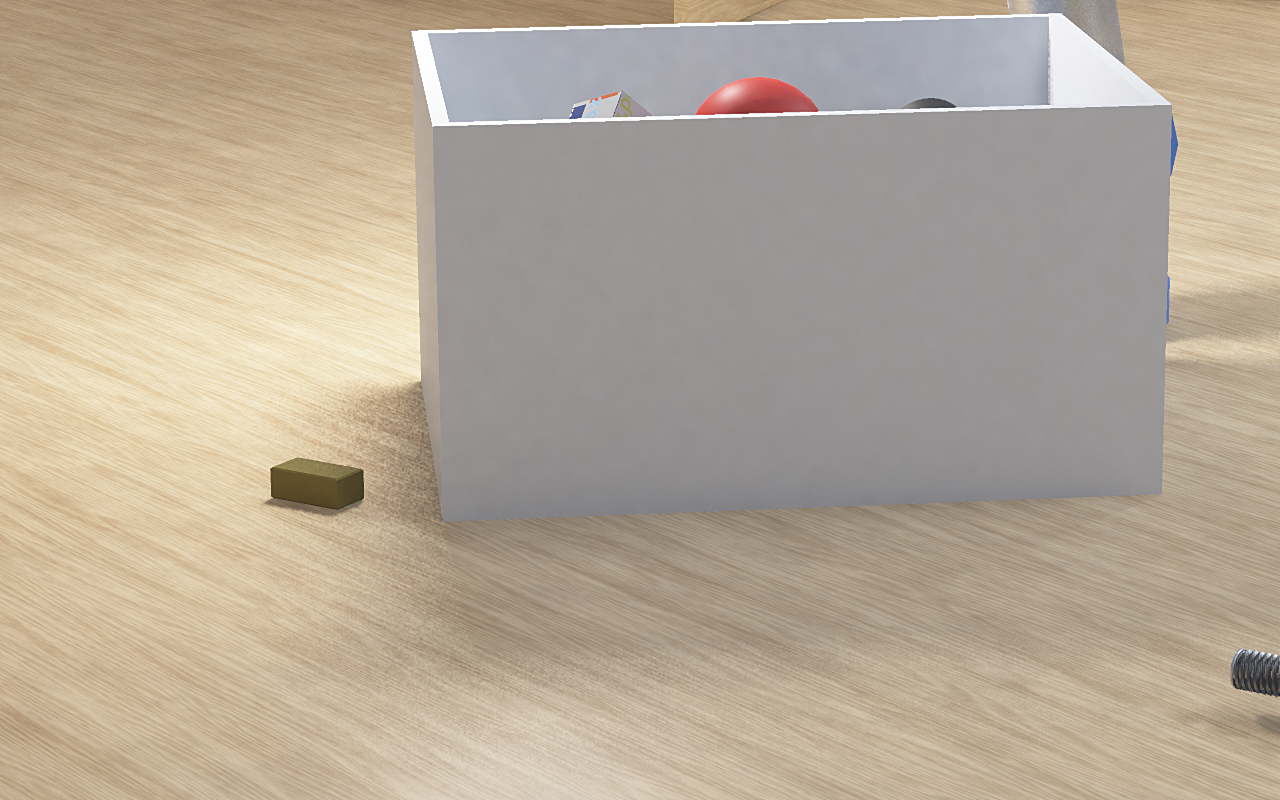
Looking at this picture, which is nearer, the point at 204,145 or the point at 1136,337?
the point at 1136,337

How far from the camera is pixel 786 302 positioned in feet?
6.82

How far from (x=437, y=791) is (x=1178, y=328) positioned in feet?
3.05

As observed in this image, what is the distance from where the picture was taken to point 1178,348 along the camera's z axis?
95.93 inches

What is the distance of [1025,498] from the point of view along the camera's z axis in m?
2.12

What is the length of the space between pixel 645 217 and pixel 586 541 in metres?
0.18

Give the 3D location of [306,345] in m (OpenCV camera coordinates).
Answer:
(-0.215, -0.035, 2.468)

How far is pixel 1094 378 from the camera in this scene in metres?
2.11

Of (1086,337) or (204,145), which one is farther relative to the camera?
(204,145)

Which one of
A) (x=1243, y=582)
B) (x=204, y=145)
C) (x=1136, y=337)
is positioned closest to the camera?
(x=1243, y=582)

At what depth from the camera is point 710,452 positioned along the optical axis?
2.10 meters

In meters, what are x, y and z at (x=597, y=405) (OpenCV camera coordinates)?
(-0.023, 0.003, 2.083)

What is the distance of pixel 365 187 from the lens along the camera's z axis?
9.632 feet

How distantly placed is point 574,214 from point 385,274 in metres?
0.62

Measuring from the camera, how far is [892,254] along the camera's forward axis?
2076 mm

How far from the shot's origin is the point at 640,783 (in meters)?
1.71

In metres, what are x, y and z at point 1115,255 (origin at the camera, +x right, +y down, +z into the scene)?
(0.260, -0.079, 2.089)

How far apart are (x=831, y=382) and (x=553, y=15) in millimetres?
1649

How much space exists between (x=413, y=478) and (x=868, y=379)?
10.70 inches

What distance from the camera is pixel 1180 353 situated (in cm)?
242.5

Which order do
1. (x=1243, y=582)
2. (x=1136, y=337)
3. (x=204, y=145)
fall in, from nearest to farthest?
(x=1243, y=582)
(x=1136, y=337)
(x=204, y=145)

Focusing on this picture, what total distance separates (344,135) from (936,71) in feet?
2.92
